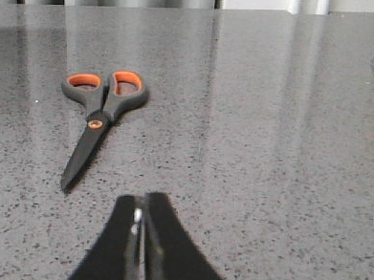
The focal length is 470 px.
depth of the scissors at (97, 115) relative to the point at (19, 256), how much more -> 0.133 m
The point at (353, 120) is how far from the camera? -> 0.420 m
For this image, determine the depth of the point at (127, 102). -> 0.396 m
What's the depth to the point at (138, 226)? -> 0.096 m
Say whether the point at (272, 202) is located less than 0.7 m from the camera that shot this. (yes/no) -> yes
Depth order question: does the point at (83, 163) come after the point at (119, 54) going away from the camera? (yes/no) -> no
